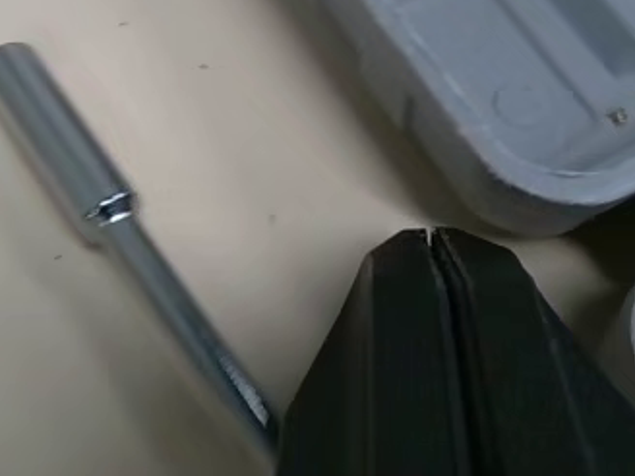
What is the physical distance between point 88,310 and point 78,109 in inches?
1.31

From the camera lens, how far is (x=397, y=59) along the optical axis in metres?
0.102

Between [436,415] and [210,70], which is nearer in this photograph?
[436,415]

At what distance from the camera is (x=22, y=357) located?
10.8cm

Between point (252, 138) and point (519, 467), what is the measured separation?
75 millimetres

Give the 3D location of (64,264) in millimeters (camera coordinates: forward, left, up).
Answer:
(112, 36, -4)

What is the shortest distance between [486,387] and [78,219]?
2.82 inches

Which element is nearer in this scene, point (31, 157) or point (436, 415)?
point (436, 415)

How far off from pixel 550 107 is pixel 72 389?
7.9cm

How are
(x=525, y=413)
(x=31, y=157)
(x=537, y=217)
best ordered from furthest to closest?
(x=31, y=157), (x=537, y=217), (x=525, y=413)

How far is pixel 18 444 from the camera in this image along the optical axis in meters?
0.104

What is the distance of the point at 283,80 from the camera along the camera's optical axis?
123 millimetres

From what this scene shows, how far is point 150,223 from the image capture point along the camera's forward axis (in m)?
0.114

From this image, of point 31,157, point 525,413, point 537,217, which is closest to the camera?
point 525,413

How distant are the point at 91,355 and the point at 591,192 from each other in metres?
0.069

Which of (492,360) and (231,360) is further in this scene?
(231,360)

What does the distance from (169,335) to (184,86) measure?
0.041 metres

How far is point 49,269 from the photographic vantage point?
0.111 meters

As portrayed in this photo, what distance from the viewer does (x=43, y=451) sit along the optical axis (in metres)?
0.103

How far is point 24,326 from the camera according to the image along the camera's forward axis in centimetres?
10.9

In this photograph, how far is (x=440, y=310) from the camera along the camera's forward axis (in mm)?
73

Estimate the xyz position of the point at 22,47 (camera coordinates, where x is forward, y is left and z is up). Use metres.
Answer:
(0.125, 0.047, 0.031)

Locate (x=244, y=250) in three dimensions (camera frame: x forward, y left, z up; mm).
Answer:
(112, 10, -2)
